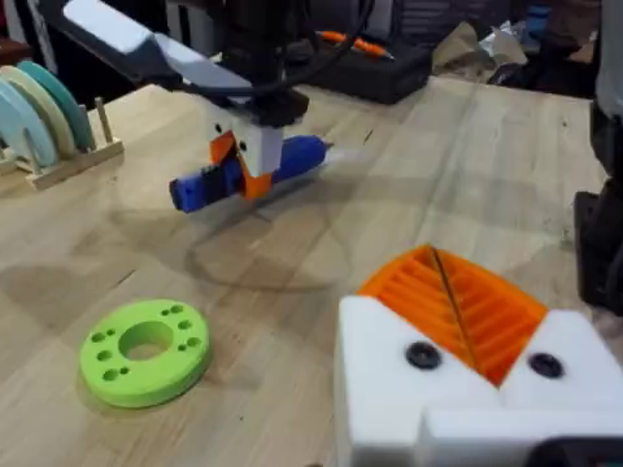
Along the camera's viewing axis, the surface at <183, 245> is 46.8 centimeters out.
The camera sees the surface at <562, 162> at a depth of 63.9 centimeters.
Relative to the camera, the surface at <182, 121> sits at a depth of 72.6 centimeters.
Looking at the surface at <284, 257> and the surface at <466, 108>, the camera sits closer to the surface at <284, 257>.
